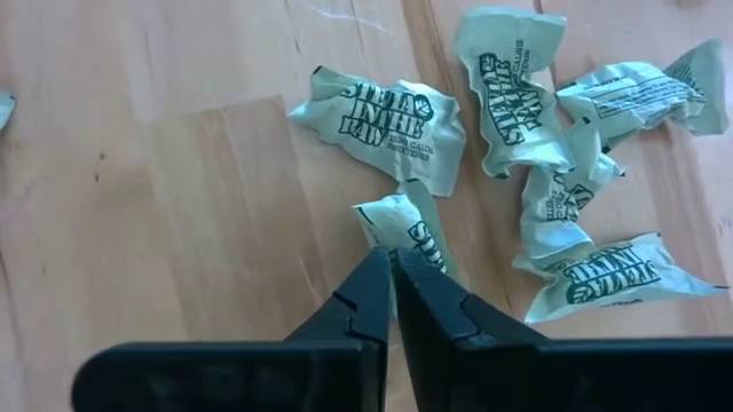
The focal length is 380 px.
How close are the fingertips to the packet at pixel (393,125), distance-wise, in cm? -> 4.2
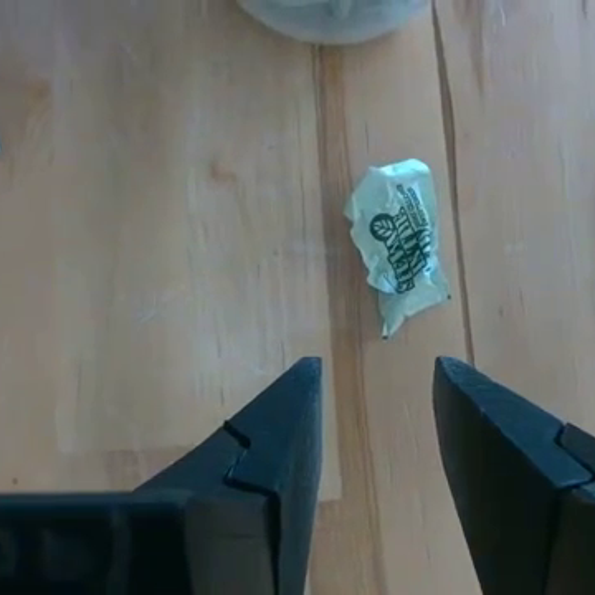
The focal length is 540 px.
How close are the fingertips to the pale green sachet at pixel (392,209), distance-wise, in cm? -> 7.3
